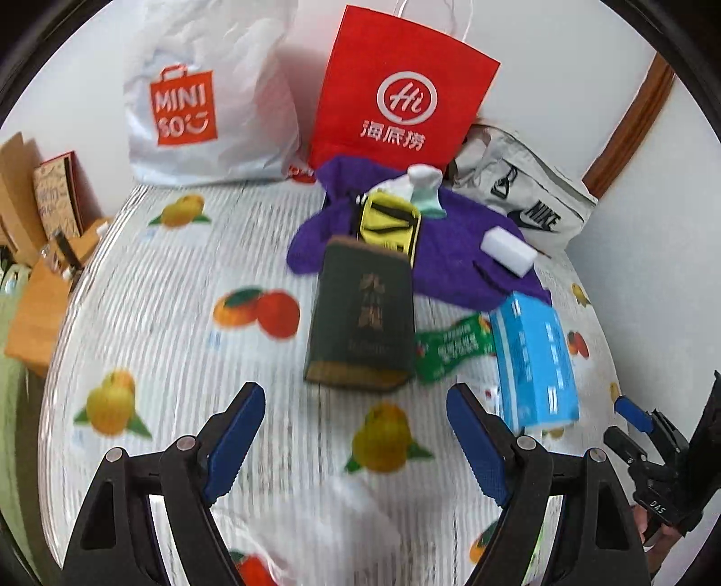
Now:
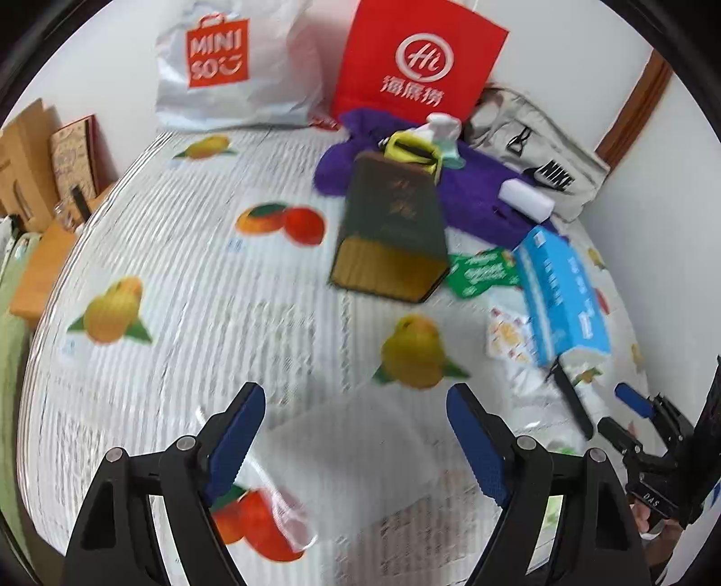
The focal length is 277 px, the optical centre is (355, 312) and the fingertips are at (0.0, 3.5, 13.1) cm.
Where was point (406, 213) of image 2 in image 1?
[375, 323]
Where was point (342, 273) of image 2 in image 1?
[316, 369]
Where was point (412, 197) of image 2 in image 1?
[382, 296]
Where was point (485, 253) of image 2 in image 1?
[461, 323]
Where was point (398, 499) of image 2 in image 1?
[367, 558]
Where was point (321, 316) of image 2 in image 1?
[298, 414]
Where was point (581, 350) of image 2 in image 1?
[546, 424]
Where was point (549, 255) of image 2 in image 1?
[524, 327]
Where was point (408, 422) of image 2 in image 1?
[376, 501]
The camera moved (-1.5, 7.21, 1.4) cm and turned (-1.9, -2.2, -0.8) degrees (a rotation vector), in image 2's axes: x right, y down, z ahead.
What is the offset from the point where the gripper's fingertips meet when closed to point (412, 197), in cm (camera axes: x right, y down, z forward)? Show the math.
In image 1: (382, 296)
Lens distortion: too large to triangulate
Depth ≈ 20.1 cm
Right of the camera ≈ 4.5 cm
Down from the camera ≈ -9.1 cm
From the fingertips = (right, down, depth) − fingertips = (4.5, -9.1, 20.1) − (0.0, 3.5, 13.1) = (4.5, -12.6, 7.0) cm
Between the fingers? no
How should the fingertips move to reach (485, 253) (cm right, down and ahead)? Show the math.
In image 1: (461, 323)
Lens distortion: too large to triangulate
Depth ≈ 28.5 cm
Right of the camera ≈ 14.9 cm
Down from the camera ≈ -6.8 cm
From the fingertips = (right, down, depth) − fingertips = (14.9, -6.8, 28.5) − (0.0, 3.5, 13.1) = (14.9, -10.3, 15.4) cm
Between the fingers? no
